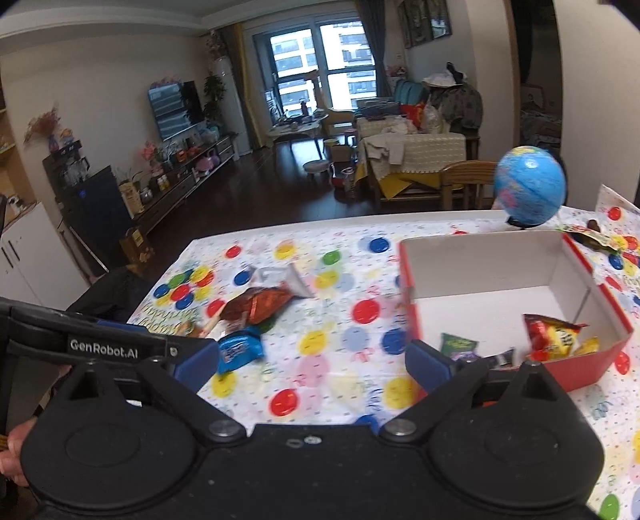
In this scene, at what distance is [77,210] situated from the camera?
67.83 inches

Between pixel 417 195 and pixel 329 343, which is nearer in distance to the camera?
pixel 329 343

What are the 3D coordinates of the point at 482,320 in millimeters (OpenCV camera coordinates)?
(247, 70, 385)

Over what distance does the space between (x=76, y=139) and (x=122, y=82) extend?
38.48 inches

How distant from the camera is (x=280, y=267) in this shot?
58.5cm

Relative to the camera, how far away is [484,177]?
2.680 ft

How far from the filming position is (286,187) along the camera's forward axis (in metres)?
2.965

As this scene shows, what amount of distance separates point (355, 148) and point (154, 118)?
2393mm

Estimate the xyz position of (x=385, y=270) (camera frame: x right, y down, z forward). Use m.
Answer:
(0.127, -0.004, 0.517)

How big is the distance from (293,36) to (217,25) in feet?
4.136

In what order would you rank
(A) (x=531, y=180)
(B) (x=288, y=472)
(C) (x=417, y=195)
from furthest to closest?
(C) (x=417, y=195), (A) (x=531, y=180), (B) (x=288, y=472)

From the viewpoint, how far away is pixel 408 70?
11.359 feet

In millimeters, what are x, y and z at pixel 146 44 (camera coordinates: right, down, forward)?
(-2066, -2809, 2408)

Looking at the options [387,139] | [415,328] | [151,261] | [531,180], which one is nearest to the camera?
[415,328]

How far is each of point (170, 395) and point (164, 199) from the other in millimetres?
3104

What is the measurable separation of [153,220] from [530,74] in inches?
227.24

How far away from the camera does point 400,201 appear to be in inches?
84.91

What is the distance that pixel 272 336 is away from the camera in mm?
445

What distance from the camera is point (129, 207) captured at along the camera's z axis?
2.239 m

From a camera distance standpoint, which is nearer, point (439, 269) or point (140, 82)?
point (439, 269)

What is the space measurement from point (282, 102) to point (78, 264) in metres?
4.055

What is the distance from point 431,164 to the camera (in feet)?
6.049

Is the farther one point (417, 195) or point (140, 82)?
point (140, 82)
